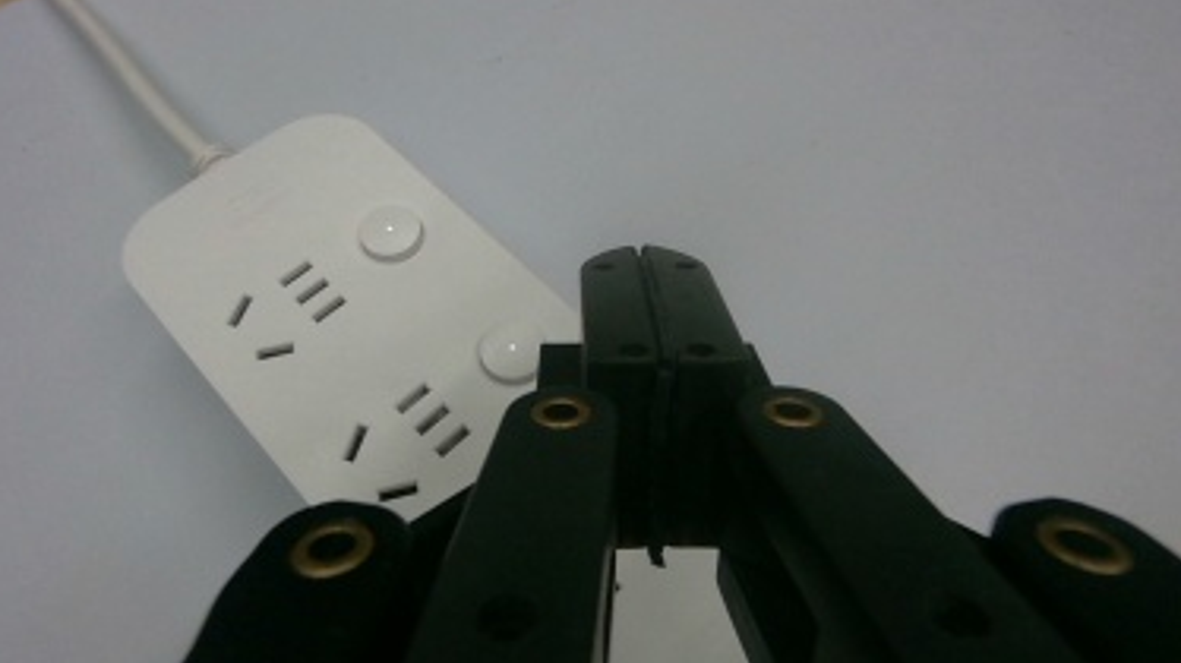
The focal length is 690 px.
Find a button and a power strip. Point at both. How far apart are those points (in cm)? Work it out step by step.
Button: at (506, 352), depth: about 14.9 cm
Power strip: at (323, 345), depth: about 14.8 cm
Gap across the image: about 4.0 cm
Depth gap = 14.9 - 14.8 = 0.1 cm
Distance = sqrt(gap across the image^2 + depth gap^2) = sqrt(4.0^2 + 0.1^2) = 4.0 cm
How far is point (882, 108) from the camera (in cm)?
22.8
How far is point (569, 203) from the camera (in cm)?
20.6
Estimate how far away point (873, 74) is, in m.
0.235
